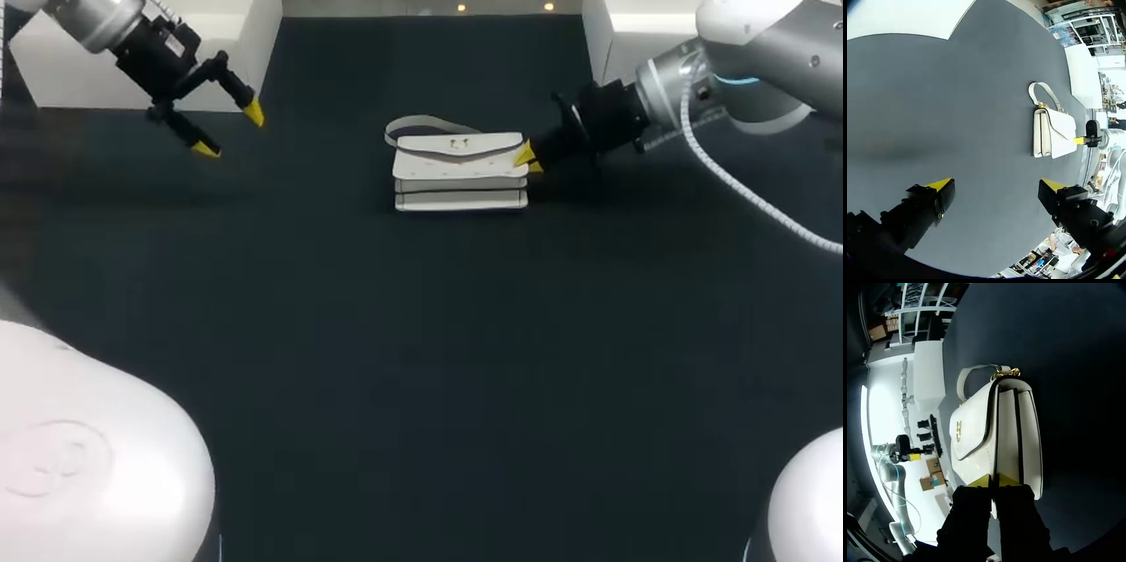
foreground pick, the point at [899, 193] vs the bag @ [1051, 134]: the point at [899, 193]
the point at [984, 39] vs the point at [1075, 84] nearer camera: the point at [984, 39]
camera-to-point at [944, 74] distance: 190 mm
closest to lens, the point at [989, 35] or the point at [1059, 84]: the point at [989, 35]
